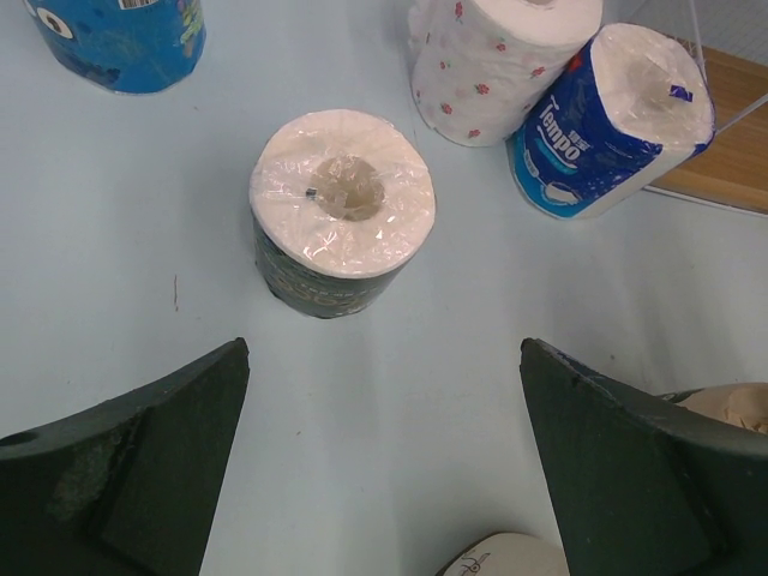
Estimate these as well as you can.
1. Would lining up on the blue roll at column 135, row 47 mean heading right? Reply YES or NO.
NO
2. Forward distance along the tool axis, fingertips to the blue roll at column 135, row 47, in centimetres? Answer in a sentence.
Along the tool axis, the blue roll at column 135, row 47 sits beyond the tool tip by 23.3 centimetres.
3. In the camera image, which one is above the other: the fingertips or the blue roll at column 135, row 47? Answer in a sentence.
In the camera image, the blue roll at column 135, row 47 is above the fingertips.
